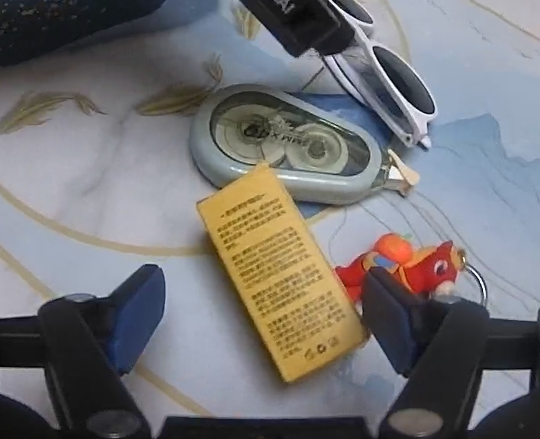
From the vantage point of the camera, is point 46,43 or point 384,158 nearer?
point 384,158

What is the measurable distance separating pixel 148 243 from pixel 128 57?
10.4 centimetres

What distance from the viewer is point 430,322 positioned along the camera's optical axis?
0.099 m

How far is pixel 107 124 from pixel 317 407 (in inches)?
6.10

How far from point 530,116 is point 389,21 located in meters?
0.101

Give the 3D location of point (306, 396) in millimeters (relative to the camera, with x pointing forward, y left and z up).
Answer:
(188, -14, -68)

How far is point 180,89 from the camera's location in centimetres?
24.3

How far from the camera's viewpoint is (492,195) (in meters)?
0.238

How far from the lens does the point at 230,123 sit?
222mm

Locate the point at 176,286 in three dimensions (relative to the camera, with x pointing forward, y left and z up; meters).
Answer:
(0.201, 0.037, -0.027)

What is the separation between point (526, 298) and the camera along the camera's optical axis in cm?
21.6

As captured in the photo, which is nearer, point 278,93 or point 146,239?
point 146,239

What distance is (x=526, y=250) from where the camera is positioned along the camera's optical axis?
0.227 metres

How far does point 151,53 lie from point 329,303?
6.38 inches

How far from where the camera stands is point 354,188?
214mm

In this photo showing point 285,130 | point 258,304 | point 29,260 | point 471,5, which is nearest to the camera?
point 258,304

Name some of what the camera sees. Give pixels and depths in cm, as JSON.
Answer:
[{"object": "yellow box", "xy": [281, 279], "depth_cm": 17.2}]

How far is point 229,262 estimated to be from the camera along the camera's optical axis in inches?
6.93
